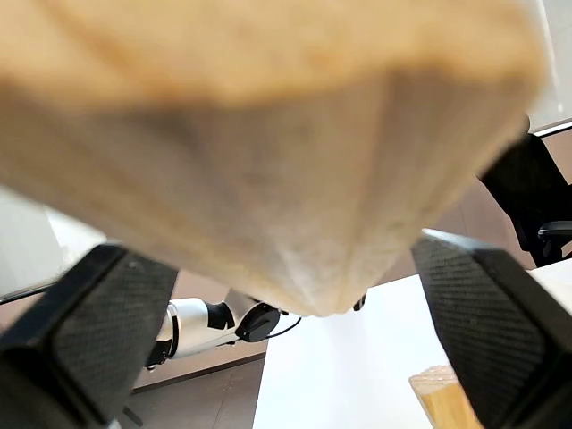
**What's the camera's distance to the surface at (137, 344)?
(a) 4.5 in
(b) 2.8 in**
b

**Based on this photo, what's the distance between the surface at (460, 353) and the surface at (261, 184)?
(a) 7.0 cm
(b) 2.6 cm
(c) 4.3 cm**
a

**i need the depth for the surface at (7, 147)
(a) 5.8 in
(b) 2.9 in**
b

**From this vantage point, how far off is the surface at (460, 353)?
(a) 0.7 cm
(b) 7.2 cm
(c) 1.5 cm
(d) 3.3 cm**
b

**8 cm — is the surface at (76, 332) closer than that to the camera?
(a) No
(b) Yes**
b

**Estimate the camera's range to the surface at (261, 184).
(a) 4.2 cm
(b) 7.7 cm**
b

